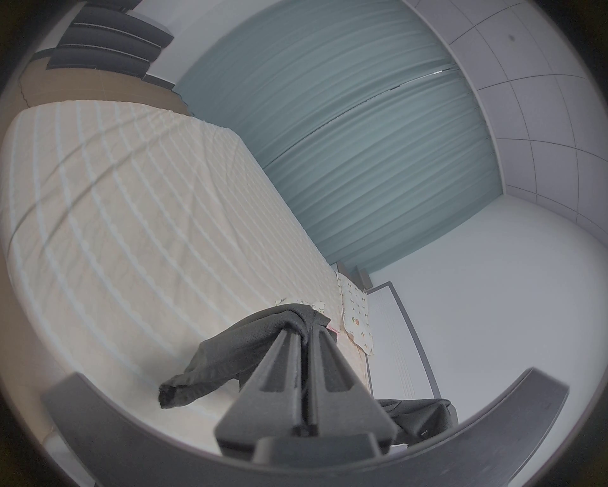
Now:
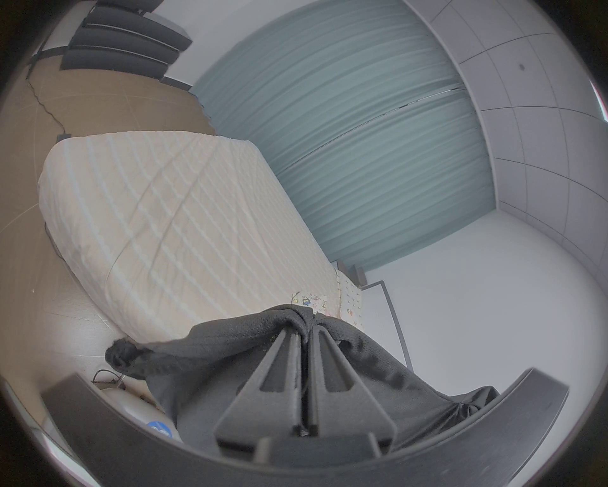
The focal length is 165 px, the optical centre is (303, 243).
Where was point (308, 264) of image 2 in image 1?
[300, 264]
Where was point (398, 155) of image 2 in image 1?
[397, 139]
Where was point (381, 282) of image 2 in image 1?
[388, 284]
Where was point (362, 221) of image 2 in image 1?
[362, 215]
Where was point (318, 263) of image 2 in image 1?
[314, 264]
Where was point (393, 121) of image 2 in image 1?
[388, 103]
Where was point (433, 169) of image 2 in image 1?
[435, 153]
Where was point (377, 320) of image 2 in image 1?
[388, 327]
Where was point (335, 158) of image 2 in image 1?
[327, 145]
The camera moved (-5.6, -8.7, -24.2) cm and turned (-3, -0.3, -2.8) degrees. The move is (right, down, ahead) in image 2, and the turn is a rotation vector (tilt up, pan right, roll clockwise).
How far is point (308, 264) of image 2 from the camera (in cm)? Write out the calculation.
Same point in image 1: (300, 264)
Lens distortion: small
Corrected for the turn = (300, 264) rotated by (3, 0.3, 2.8) degrees = (300, 255)
Parallax in y = 255 - 264 = -9 px, too small to triangulate
Depth ≈ 126.4 cm
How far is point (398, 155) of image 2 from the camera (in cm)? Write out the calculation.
Same point in image 1: (397, 139)
Lens distortion: too large to triangulate
Depth ≈ 147.4 cm
